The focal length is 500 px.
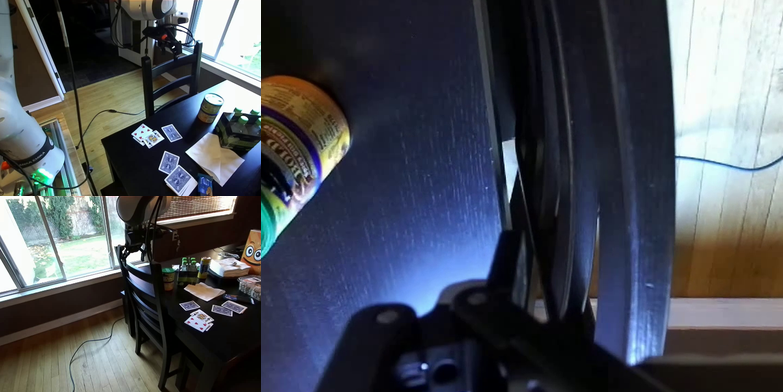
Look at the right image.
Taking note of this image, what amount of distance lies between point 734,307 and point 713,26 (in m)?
0.866

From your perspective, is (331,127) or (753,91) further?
(753,91)

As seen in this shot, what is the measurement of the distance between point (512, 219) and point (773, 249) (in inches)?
46.52

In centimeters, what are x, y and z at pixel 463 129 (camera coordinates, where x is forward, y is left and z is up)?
(41.4, 4.7, 5.4)

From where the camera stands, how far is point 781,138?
1188mm

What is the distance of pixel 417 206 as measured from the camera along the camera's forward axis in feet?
1.517

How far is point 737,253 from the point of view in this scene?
4.612 ft

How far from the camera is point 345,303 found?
543mm

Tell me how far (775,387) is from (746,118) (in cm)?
121.7

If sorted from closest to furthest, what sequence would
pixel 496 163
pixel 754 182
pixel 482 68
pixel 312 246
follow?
pixel 482 68 → pixel 496 163 → pixel 312 246 → pixel 754 182

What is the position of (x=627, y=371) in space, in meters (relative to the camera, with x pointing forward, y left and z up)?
(0.084, -0.018, -0.030)

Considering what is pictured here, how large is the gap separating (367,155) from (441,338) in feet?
1.155

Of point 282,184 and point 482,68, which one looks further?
point 482,68

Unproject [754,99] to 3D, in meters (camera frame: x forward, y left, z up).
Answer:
(1.145, -0.555, 0.230)

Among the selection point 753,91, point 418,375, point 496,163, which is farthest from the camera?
point 753,91

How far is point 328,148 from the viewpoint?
1.299 ft

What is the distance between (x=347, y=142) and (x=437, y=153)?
0.073 m

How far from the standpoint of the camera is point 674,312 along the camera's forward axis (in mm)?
1494

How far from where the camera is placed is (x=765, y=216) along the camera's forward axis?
1.322 meters

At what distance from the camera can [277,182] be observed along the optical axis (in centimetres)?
33.6

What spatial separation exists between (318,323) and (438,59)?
0.339 meters

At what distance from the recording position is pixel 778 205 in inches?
51.08

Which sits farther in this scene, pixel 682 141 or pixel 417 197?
pixel 682 141
